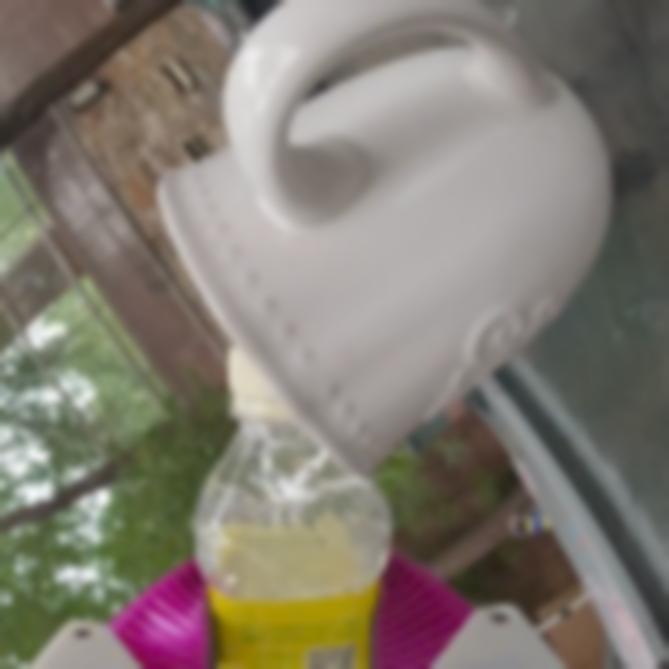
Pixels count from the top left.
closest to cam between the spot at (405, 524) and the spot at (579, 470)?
The spot at (579, 470) is the nearer one.

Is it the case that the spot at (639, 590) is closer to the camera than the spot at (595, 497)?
yes

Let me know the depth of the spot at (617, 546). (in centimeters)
Approximately 26.2 cm.

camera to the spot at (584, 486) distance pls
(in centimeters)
That's 30.1 cm.

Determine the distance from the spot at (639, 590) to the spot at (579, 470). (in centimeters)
Approximately 10.7 cm.

